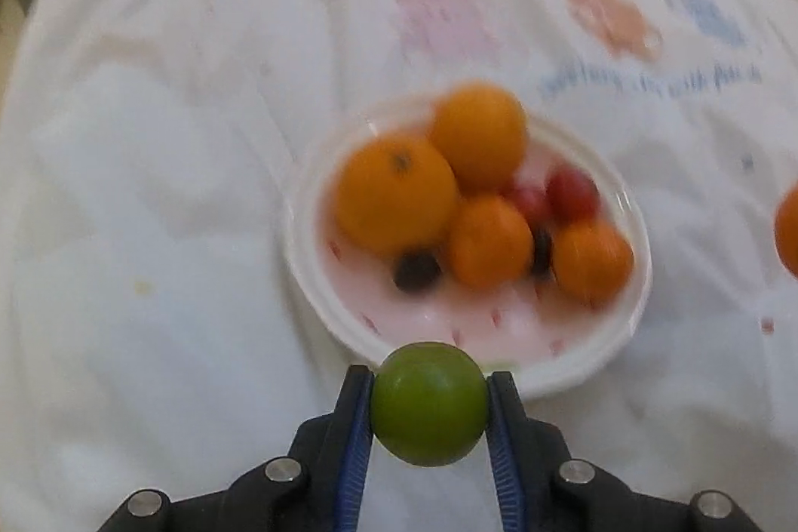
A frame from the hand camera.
Q1. Compared with panning left, does panning the camera right carry more or less chance of the white cloth located at <229, 1> blocking the middle of the view?
a: less
b: more
A1. a

Q2. A robot reported the orange located at <397, 191> as the less distant object compared with the lime. Was that report accurate?
a: no
b: yes
A2. a

Q3. Sweeping your gaze down the frame from its upper edge, which would you notice first, the orange located at <397, 191> or the lime?
a: the orange
b: the lime
A3. a

Q4. Is it correct to say that the lime sits farther from the camera than the orange located at <397, 191>?
a: no
b: yes
A4. a

Q5. Suppose the white cloth located at <229, 1> gets flicked horizontally so it crosses the whole picture before leaving. Does it go right or left?
a: left
b: right
A5. b

